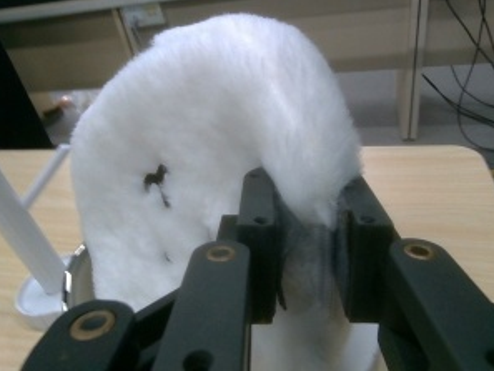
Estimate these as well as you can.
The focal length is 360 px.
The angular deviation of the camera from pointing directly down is 56 deg.
